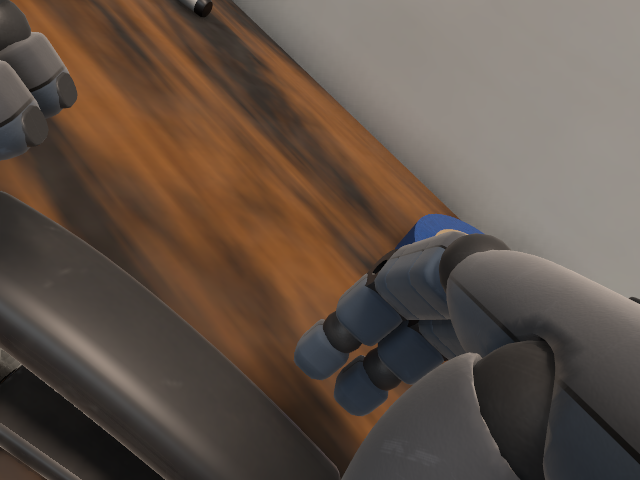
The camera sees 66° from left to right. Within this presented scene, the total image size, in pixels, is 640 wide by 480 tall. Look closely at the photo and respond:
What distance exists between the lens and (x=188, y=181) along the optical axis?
0.915 ft

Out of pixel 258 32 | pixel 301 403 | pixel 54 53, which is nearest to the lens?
pixel 54 53

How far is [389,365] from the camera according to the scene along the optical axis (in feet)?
0.52

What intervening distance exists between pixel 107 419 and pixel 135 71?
0.892 feet

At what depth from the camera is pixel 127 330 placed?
129mm

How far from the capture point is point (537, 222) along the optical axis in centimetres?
39.7

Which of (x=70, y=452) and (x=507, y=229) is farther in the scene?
(x=507, y=229)

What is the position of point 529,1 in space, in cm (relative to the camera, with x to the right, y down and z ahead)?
(15.5, -17.7, 36.5)

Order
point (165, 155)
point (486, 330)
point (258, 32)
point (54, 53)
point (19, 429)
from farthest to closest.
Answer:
1. point (258, 32)
2. point (165, 155)
3. point (19, 429)
4. point (54, 53)
5. point (486, 330)

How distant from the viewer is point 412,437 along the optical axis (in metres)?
0.07

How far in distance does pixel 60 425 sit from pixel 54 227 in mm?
62

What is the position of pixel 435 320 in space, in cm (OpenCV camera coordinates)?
(3.3, 2.3, 14.2)

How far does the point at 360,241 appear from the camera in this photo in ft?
1.07

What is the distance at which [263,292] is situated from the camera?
0.813ft

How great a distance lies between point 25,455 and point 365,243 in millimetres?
225

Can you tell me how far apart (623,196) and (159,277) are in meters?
0.33

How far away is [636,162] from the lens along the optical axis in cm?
34.9

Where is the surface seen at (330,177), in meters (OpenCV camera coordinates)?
(0.008, -0.046, 0.366)

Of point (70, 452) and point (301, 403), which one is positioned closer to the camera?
point (70, 452)

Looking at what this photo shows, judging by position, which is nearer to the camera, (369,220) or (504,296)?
(504,296)

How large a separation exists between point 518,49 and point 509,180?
3.95 inches

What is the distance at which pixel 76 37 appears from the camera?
1.062 feet

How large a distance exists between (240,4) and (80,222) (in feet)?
1.28
